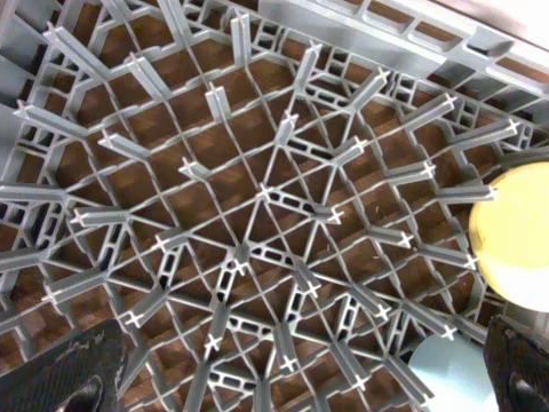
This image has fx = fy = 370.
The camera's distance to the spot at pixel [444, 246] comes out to three hundred forty millimetres.
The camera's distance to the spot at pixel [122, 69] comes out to three hundred twenty-eight millimetres.
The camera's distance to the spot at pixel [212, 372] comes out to three hundred twenty-six millimetres.
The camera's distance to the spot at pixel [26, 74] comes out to three hundred sixteen millimetres.
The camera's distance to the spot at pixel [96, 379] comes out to eighty-six millimetres.
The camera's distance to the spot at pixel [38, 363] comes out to seventy-four millimetres.
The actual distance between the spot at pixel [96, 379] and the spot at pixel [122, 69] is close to three hundred millimetres.
